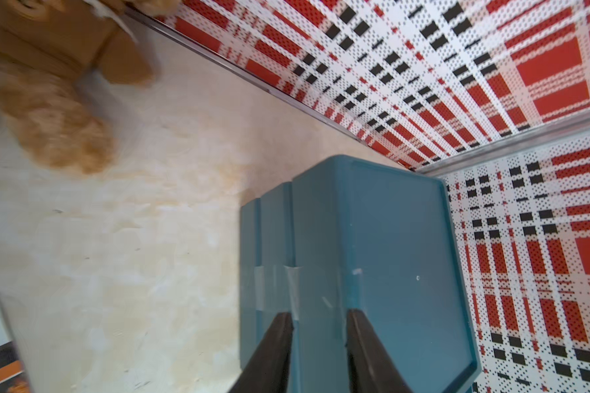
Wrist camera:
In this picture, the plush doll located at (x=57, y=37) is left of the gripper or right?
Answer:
Left
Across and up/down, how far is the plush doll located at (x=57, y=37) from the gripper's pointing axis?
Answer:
Left: 9.3 inches; up: 4.6 inches
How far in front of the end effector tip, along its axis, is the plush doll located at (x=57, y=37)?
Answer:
~7.1 inches
